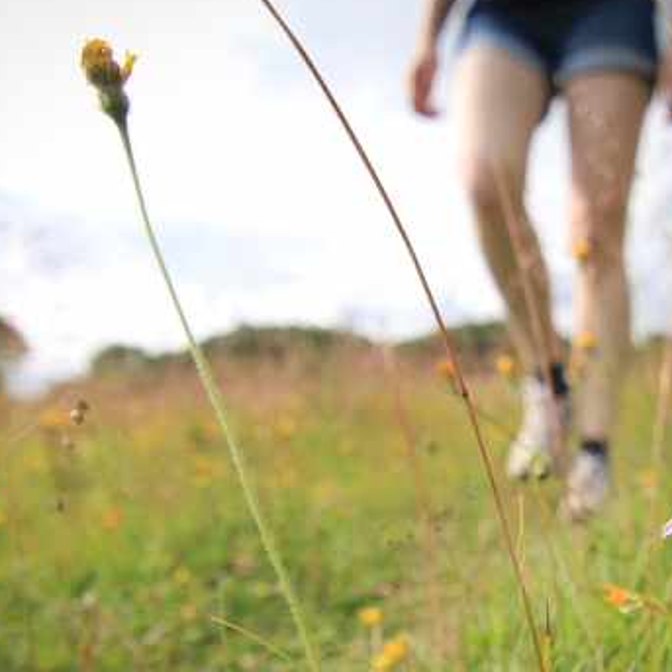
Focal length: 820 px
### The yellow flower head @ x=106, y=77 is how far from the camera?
~8.6 in

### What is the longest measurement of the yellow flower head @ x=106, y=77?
~0.9 in

